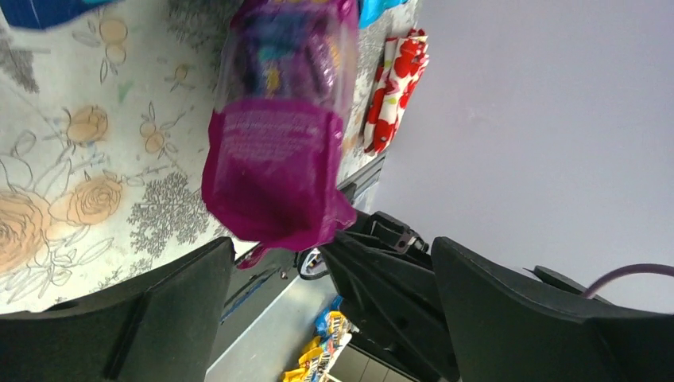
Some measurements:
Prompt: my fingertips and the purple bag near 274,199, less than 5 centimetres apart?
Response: yes

